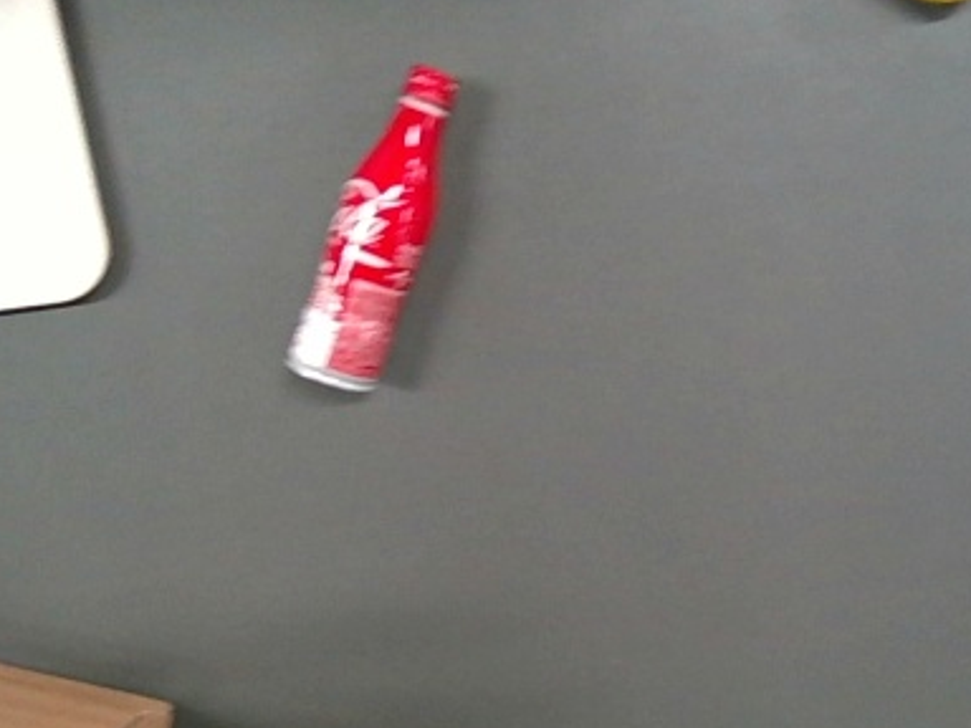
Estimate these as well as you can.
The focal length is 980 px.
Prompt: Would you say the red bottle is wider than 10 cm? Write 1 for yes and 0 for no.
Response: 0

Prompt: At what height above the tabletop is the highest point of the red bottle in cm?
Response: Approximately 5.1 cm.

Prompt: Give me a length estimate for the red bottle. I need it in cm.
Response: Approximately 18.8 cm.

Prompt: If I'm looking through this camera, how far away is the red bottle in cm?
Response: Approximately 54.8 cm.

